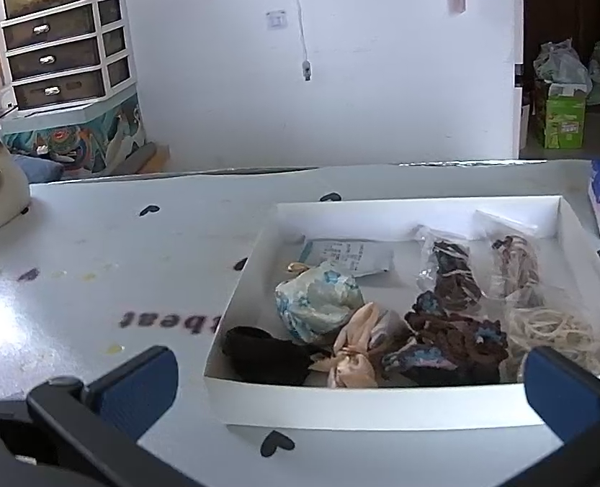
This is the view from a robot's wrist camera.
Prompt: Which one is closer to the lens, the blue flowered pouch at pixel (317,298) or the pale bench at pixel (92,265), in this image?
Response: blue flowered pouch

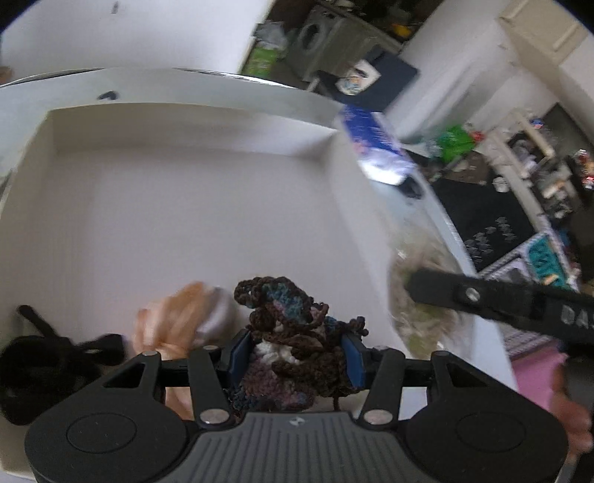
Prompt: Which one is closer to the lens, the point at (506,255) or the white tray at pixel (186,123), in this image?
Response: white tray at pixel (186,123)

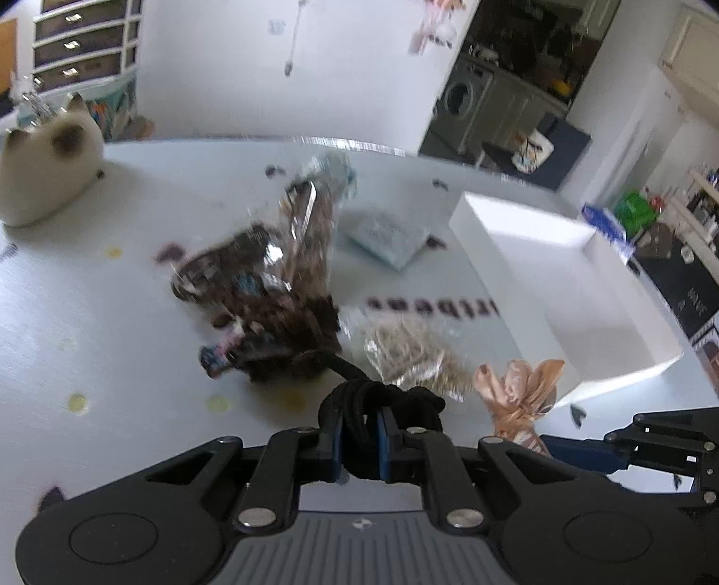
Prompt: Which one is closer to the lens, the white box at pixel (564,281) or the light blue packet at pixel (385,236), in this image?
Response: light blue packet

